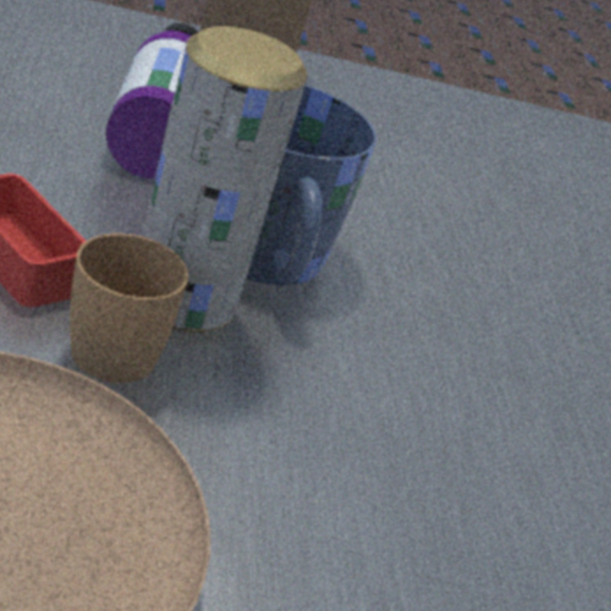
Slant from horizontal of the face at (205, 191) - 90°
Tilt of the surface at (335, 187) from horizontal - 89°
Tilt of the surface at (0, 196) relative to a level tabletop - 90°
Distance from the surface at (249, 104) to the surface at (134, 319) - 10.0 cm
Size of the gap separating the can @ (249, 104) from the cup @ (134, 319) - 0.9 cm
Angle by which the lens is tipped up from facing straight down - 57°
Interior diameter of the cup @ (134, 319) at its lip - 4.6 cm
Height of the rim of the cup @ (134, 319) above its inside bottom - 4.7 cm
